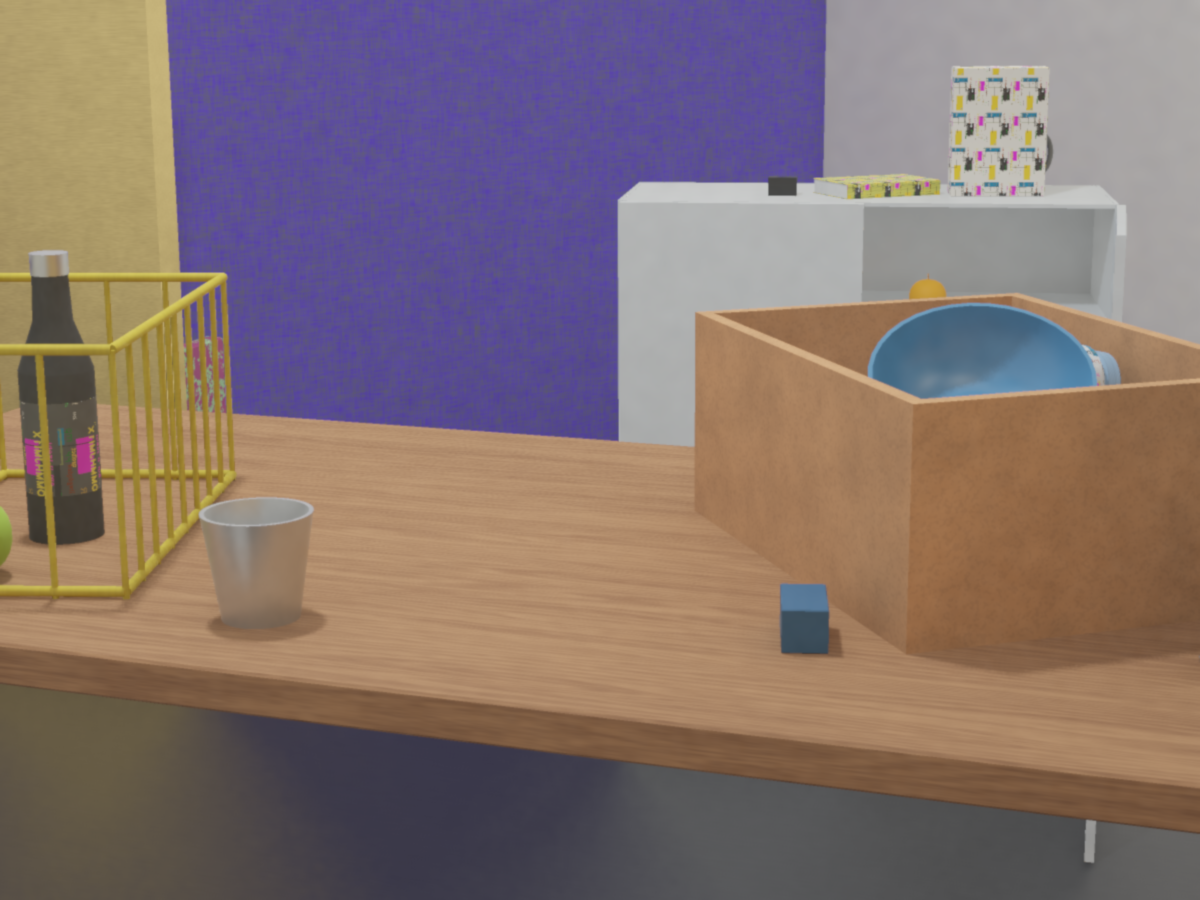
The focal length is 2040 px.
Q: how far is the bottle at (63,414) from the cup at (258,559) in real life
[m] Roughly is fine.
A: 0.3 metres
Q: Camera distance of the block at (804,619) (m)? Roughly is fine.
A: 1.4 metres
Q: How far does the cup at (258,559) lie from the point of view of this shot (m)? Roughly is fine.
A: 1.4 metres
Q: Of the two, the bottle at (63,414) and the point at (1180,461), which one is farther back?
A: the bottle at (63,414)
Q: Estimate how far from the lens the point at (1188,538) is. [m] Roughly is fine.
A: 1.4 metres
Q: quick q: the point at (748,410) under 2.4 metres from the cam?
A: yes
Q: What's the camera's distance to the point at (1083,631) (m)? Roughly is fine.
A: 1.4 metres
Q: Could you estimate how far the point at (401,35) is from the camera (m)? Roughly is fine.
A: 5.2 metres
